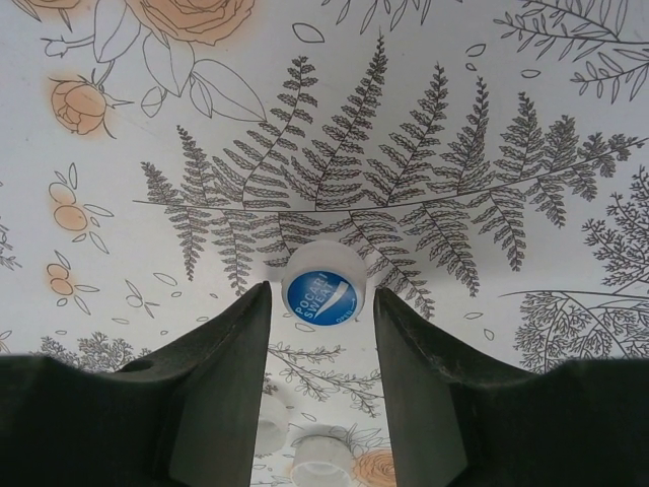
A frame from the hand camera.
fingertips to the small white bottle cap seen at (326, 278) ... 1.6 centimeters.
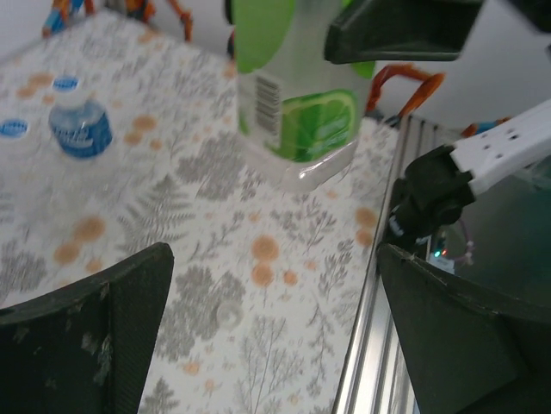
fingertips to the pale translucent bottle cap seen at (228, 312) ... 29.6 centimeters.
